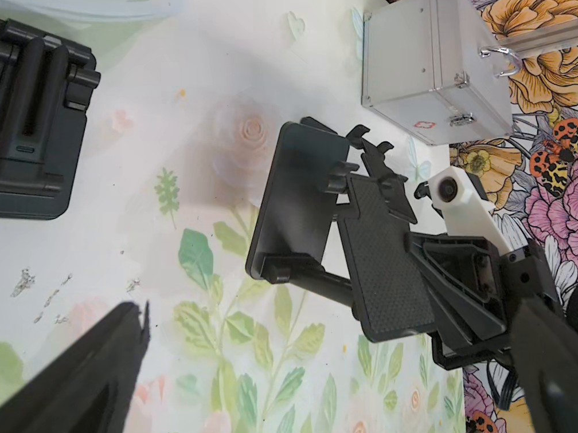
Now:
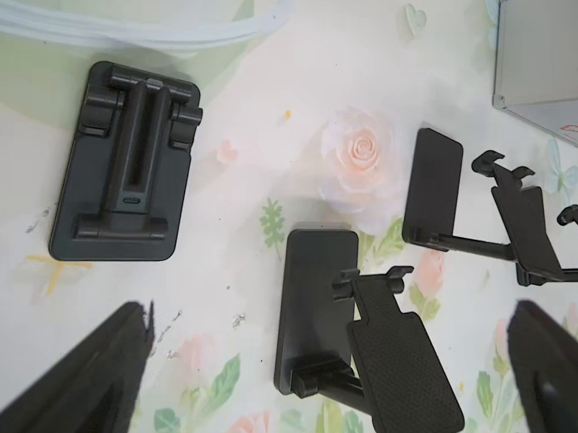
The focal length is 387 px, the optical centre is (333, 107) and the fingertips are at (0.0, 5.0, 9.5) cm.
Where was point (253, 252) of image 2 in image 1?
[148, 218]
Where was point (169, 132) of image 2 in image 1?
[64, 92]
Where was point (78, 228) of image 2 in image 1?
out of view
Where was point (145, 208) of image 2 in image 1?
[39, 159]
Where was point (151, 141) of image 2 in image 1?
[46, 96]
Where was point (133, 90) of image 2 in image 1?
[28, 45]
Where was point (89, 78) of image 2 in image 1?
out of view
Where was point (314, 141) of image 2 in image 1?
[207, 120]
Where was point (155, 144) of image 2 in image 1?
[51, 99]
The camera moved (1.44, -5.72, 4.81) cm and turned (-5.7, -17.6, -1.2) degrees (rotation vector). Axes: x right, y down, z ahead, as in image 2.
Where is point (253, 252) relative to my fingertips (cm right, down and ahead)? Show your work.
Match in image 1: (148, 218)
Lens distortion: small
With the camera's turn undone = (148, 218) rotated by (5.7, 17.6, 1.2) degrees = (280, 167)
Disparity in y = 167 - 252 = -85 px
Pixels from centre = 167 - 107 = 60 px
Depth = (focal length * move down - pixels from centre * move ahead) / disparity = (387 * (-5.72) - 60 * 4.81) / (-85) = (-2213.64 - 288.6) / (-85) = -2502.24 / (-85) = 29.4 cm
Right of the camera ~ -6.0 cm
Down from the camera ~ 10.4 cm
From the fingertips = (right, down, depth) - fingertips = (-6.0, 10.4, 29.4) - (0.0, 5.0, 9.5) = (-6.0, 5.4, 19.9) cm
If I closed now, would that point be between the fingertips? no
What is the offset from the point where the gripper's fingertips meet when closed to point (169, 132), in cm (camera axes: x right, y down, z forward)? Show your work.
Match in image 1: (64, 92)
Lens distortion: small
With the camera's turn undone = (64, 92) rotated by (5.7, 17.6, 1.2) degrees = (212, 54)
Disparity in y = 54 - 132 = -78 px
Pixels from centre = 54 - 107 = -53 px
Depth = (focal length * move down - pixels from centre * move ahead) / disparity = (387 * (-5.72) - (-53) * 4.81) / (-78) = (-2213.64 - (-254.93)) / (-78) = -1958.71 / (-78) = 25.1 cm
Right of the camera = (x - centre x) * depth / focal length = (169 - 333) * 25.1 / 387 = -10.6 cm
Down from the camera = (y - centre y) * depth / focal length = (132 - 107) * 25.1 / 387 = 1.6 cm
From the fingertips = (right, down, depth) - fingertips = (-10.6, 1.6, 25.1) - (0.0, 5.0, 9.5) = (-10.6, -3.4, 15.6) cm
If I closed now, would that point be between the fingertips? no
